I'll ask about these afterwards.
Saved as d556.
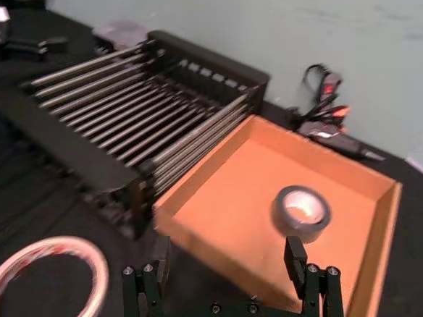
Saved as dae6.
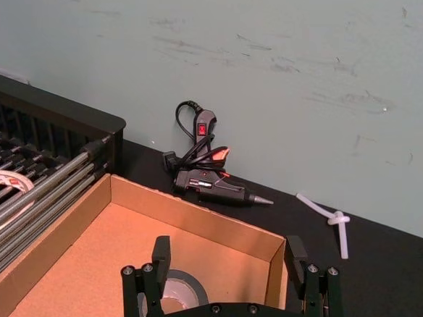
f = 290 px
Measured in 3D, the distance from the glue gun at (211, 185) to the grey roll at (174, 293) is 135mm.
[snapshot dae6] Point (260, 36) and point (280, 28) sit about 21mm from each other.
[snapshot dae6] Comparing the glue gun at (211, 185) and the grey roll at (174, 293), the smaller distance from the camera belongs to the grey roll.
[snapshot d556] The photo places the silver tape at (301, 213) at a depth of 322mm.
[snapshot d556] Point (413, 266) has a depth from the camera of 289mm.
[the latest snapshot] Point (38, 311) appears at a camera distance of 221mm.
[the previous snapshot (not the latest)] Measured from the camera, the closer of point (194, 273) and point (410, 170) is point (194, 273).
